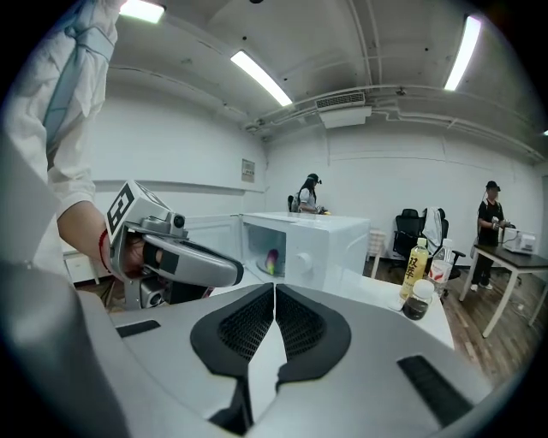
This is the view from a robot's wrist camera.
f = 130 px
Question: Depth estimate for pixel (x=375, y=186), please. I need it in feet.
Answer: 7.1

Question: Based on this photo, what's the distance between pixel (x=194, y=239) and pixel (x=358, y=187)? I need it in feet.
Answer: 9.4

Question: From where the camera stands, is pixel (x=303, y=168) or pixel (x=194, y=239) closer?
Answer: pixel (x=194, y=239)

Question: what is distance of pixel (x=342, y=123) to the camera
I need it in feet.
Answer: 7.0

